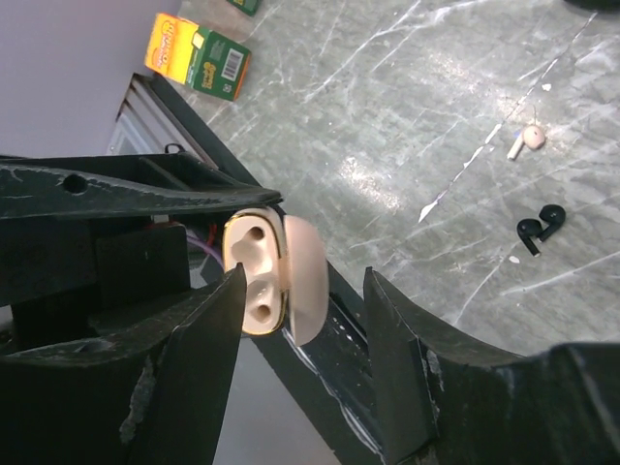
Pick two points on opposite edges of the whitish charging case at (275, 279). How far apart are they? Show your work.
Real size ≈ 4.8 cm
Edge pixels: (275, 212), (275, 329)
Apparent size = 329 - 212 = 117 px
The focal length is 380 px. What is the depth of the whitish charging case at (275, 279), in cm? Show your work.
Distance = focal length · real size / apparent size = 380 · 4.8 / 117 = 15.6 cm
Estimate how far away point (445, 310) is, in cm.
35.6
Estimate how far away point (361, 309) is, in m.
0.411
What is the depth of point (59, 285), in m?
0.175
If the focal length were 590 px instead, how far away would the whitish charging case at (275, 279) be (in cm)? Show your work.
Distance = focal length · real size / apparent size = 590 · 4.8 / 117 = 24.2 cm
